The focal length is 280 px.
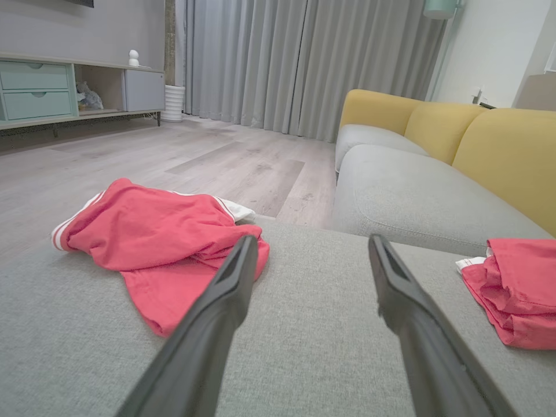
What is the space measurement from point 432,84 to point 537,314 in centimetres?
356.5

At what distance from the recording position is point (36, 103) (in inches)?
66.89

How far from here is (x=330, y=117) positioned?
3.58 metres

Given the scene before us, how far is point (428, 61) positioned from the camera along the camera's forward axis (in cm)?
315.6

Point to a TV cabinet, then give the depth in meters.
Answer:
[28,93], 1.646 meters

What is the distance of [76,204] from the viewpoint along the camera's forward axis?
121.2 centimetres

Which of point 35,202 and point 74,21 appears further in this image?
point 74,21

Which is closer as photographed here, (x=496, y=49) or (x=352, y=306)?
(x=352, y=306)

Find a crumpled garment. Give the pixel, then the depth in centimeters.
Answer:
(160, 243), 30.0 centimeters

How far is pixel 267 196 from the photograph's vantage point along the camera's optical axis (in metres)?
1.56

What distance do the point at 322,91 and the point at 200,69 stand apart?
153.9cm

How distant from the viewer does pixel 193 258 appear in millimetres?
312

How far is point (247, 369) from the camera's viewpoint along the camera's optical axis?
0.20 m

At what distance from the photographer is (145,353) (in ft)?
0.69

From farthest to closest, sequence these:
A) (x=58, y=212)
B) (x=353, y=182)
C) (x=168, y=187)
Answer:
(x=168, y=187), (x=58, y=212), (x=353, y=182)

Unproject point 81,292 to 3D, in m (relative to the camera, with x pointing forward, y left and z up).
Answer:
(0.265, 0.174, -0.075)

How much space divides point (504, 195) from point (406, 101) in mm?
1905

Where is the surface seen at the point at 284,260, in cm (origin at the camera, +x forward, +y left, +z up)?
(33.3, -0.8, -6.2)

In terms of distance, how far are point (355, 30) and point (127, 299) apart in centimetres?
377.2
